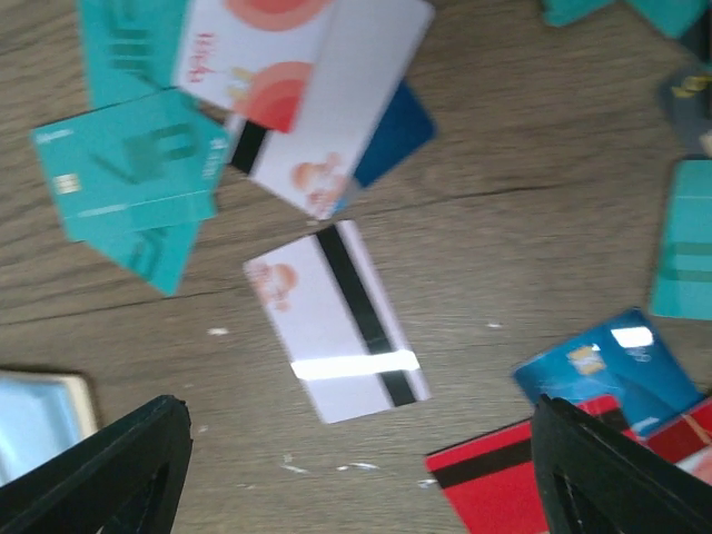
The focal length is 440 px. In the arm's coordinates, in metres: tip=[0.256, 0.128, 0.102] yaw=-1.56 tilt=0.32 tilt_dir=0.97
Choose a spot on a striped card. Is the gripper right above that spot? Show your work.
Striped card: pixel (339, 323)
Going straight down, the gripper lands at: (417, 298)
Gap right in the picture ≈ -0.033 m
Gap up in the picture ≈ -0.015 m
Picture right, in the arm's axes = (cos(yaw), sin(yaw)) = (cos(-1.56), sin(-1.56)) = (0.011, -1.000)
Picture up, in the arm's axes = (-sin(yaw), cos(yaw)) = (1.000, 0.011)
Move = gap right · picture right + gap up · picture up = -0.033 · (0.011, -1.000) + (-0.015) · (1.000, 0.011) = (-0.015, 0.033) m
Target = tip + move = (0.256, 0.128) + (-0.015, 0.033) = (0.241, 0.161) m
Length of the move = √((-0.015)² + 0.033²) = 0.036 m
Lined up (within 0.02 m)? 0.036 ≥ 0.02, so no
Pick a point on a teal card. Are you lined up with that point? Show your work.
Teal card: pixel (128, 167)
Going straight down, the gripper lands at: (417, 298)
Gap right in the picture ≈ -0.129 m
Gap up in the picture ≈ 0.051 m
Picture right, in the arm's axes = (cos(yaw), sin(yaw)) = (cos(-1.56), sin(-1.56)) = (0.011, -1.000)
Picture up, in the arm's axes = (-sin(yaw), cos(yaw)) = (1.000, 0.011)
Move = gap right · picture right + gap up · picture up = -0.129 · (0.011, -1.000) + 0.051 · (1.000, 0.011) = (0.050, 0.130) m
Target = tip + move = (0.256, 0.128) + (0.050, 0.130) = (0.306, 0.258) m
Length of the move = √(0.050² + 0.130²) = 0.139 m
Lined up (within 0.02 m)? 0.139 ≥ 0.02, so no
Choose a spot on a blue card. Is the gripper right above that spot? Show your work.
Blue card: pixel (601, 362)
Going straight down, the gripper lands at: (417, 298)
Gap right in the picture ≈ 0.072 m
Gap up in the picture ≈ -0.020 m
Picture right, in the arm's axes = (cos(yaw), sin(yaw)) = (cos(-1.56), sin(-1.56)) = (0.011, -1.000)
Picture up, in the arm's axes = (-sin(yaw), cos(yaw)) = (1.000, 0.011)
Move = gap right · picture right + gap up · picture up = 0.072 · (0.011, -1.000) + (-0.020) · (1.000, 0.011) = (-0.019, -0.072) m
Target = tip + move = (0.256, 0.128) + (-0.019, -0.072) = (0.237, 0.056) m
Length of the move = √((-0.019)² + (-0.072)²) = 0.074 m
Lined up (within 0.02 m)? 0.074 ≥ 0.02, so no
